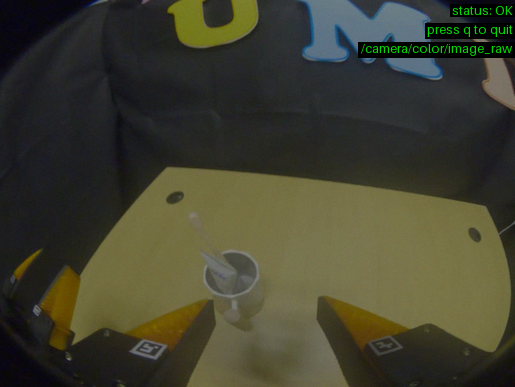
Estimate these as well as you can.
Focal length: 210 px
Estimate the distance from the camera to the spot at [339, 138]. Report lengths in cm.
about 52.5 centimeters
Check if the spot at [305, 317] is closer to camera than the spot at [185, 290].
yes
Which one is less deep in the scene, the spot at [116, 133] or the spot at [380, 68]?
the spot at [380, 68]
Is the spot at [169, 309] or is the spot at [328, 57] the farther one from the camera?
the spot at [328, 57]
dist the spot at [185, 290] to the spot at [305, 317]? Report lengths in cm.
about 23.8 centimeters
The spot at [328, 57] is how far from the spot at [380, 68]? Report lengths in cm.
about 13.4 centimeters
